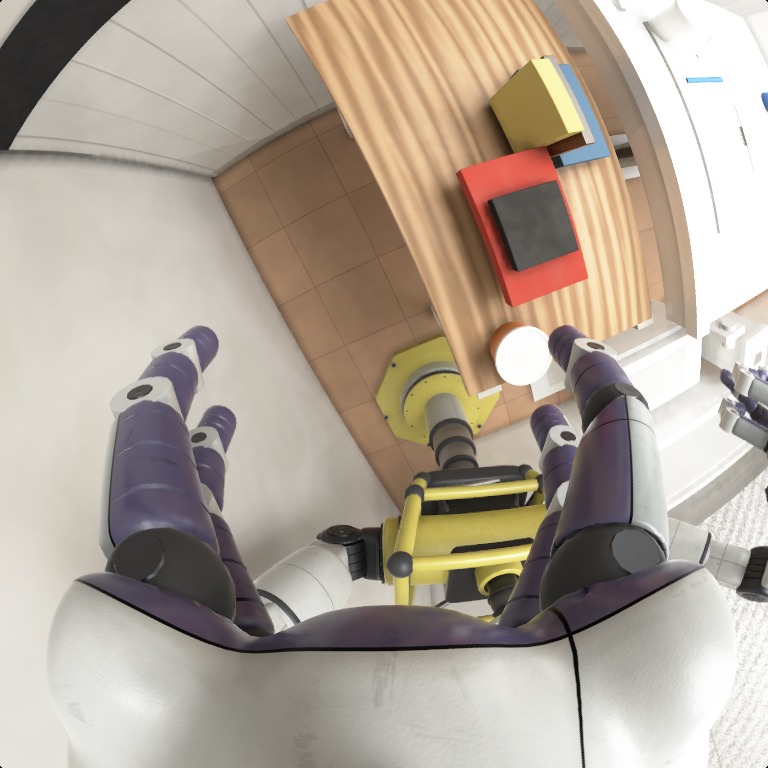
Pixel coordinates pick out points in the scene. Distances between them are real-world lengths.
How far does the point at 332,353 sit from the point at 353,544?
962mm

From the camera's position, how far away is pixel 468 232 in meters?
0.528

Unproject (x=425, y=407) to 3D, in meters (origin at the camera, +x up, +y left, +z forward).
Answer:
(-0.102, -0.180, 1.405)

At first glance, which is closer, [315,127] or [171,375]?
[171,375]

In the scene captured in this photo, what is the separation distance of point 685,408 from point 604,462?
1.705m

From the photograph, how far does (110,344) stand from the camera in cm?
50.1

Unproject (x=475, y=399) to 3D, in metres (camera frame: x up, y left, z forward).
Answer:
(-0.068, -0.404, 1.402)

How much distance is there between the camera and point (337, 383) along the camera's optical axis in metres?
1.553

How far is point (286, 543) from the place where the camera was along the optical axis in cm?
82.2

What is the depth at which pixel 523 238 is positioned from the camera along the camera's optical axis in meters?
0.430

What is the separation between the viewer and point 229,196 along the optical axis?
1159 millimetres

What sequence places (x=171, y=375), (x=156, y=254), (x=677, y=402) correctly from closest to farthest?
(x=171, y=375), (x=156, y=254), (x=677, y=402)

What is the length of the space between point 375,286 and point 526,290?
93.9cm

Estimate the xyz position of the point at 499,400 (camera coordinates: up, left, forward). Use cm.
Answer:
(-8.4, -58.6, 158.5)

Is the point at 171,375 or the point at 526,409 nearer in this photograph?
the point at 171,375

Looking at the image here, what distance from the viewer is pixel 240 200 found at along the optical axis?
1.171 metres

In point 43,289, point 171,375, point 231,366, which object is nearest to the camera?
point 171,375

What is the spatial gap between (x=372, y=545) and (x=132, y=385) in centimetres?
69.9

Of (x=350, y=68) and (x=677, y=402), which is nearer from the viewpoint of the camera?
(x=350, y=68)

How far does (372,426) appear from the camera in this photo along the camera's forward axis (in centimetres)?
165.8

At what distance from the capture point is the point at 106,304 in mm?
507

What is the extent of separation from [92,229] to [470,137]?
83.5 centimetres

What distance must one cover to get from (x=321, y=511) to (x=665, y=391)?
1.517 m
